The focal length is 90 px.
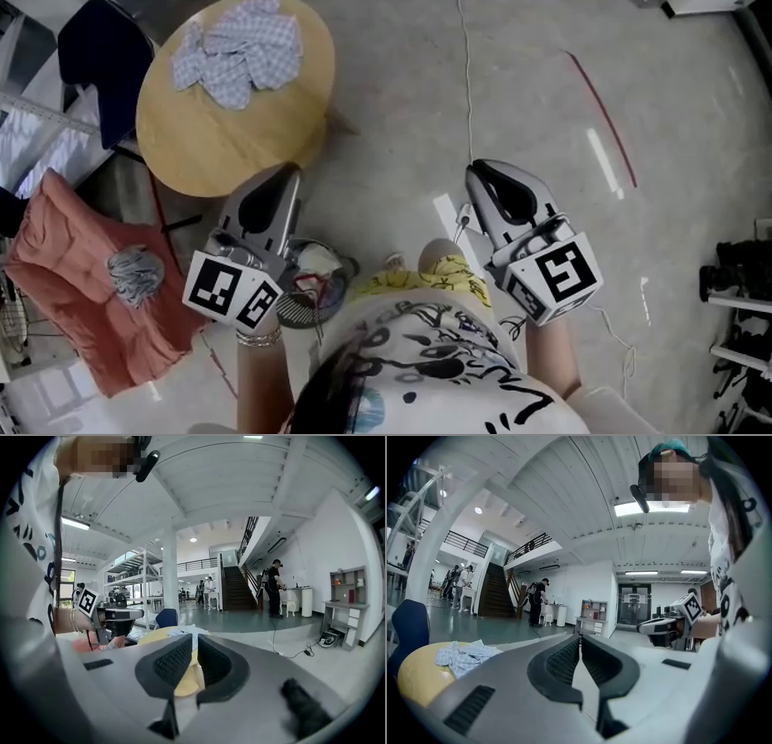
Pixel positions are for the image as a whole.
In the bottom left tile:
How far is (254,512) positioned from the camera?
134.7 centimetres

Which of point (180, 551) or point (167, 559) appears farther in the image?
point (180, 551)

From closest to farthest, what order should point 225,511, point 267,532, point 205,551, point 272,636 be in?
1. point 272,636
2. point 225,511
3. point 267,532
4. point 205,551

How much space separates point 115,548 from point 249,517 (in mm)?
5425

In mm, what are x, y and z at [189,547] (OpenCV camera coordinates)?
(-485, -3886, 8094)

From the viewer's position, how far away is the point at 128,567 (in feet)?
6.463

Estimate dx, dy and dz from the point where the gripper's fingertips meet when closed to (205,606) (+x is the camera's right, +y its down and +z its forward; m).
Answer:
(0.518, 0.823, 4.198)

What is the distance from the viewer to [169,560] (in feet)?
5.911

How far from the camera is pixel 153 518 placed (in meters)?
1.771

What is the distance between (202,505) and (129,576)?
7.331ft

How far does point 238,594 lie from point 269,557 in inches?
98.94

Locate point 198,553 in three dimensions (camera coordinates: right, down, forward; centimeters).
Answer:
(30.3, -321.2, 795.4)

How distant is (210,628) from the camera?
1928 mm

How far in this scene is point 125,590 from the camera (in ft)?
7.067

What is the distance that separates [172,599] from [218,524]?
7.570 meters

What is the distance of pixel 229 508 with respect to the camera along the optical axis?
4.730 feet

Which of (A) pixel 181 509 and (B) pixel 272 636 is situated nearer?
(B) pixel 272 636

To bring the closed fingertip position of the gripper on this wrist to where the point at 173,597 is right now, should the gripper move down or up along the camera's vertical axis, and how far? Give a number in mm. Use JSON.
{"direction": "down", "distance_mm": 134}

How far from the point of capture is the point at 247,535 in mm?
4048

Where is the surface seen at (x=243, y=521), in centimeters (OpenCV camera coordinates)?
(376.0, -531.1, 561.3)

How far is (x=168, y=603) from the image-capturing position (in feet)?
5.855

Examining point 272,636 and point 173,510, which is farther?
point 173,510

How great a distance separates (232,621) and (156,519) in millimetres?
3269

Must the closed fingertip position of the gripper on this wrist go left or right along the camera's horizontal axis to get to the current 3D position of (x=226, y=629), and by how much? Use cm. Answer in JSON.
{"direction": "right", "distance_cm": 68.3}

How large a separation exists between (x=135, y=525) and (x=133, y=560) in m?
1.136

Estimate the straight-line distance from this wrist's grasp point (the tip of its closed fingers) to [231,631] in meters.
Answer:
1.895

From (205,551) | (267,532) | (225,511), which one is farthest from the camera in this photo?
(205,551)
